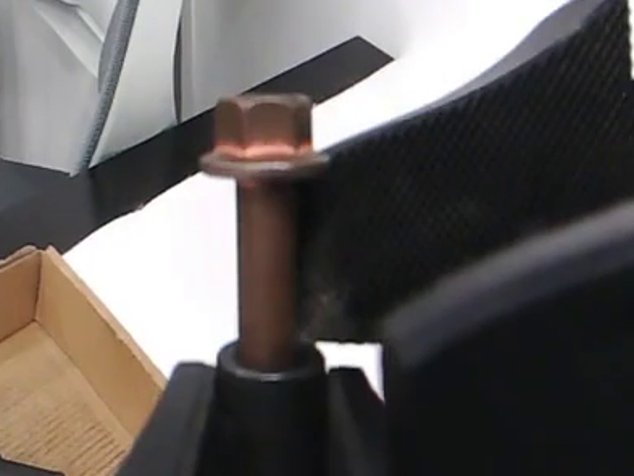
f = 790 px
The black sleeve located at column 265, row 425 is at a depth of 101 mm.
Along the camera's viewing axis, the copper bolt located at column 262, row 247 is 101 mm out.
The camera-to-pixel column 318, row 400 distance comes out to 104 mm.
